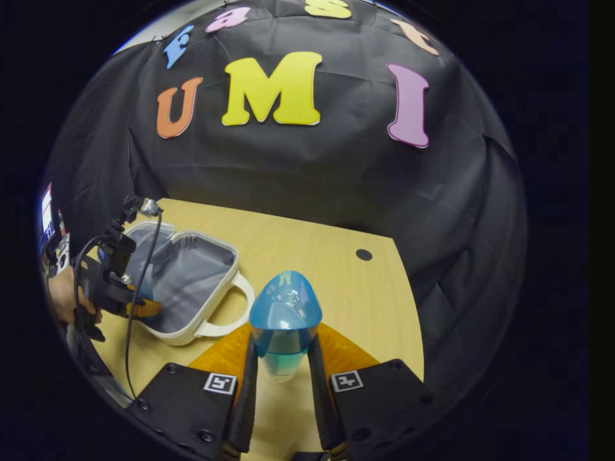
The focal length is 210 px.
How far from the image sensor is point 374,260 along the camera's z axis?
0.611m

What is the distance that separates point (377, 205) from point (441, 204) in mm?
254

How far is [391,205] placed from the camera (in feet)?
2.286

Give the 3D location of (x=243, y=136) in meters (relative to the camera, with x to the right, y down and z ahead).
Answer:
(-0.205, -0.377, 0.637)

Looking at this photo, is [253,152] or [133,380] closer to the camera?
[133,380]

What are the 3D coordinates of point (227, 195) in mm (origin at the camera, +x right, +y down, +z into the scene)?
(-308, -162, 772)

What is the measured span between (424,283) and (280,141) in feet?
3.035

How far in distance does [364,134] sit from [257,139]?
13.58 inches

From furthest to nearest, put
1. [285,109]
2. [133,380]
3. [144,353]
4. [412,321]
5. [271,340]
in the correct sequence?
[285,109], [412,321], [144,353], [133,380], [271,340]

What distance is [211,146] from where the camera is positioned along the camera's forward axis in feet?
2.199

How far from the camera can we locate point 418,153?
57.8cm

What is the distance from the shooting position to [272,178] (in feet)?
2.327

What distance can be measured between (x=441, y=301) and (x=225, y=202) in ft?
3.831

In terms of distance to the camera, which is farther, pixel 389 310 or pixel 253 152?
pixel 253 152

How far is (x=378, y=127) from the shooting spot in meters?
0.552

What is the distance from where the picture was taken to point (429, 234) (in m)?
0.729

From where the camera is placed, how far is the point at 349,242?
0.682 m

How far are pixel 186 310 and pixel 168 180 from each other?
0.746 m

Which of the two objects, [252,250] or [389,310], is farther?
[252,250]

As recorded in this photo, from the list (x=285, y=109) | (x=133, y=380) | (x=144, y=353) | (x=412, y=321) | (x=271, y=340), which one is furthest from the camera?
(x=285, y=109)

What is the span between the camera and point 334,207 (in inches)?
28.93

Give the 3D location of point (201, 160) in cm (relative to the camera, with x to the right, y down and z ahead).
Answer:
(-40.0, -32.5, 70.9)

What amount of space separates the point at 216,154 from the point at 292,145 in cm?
29.0
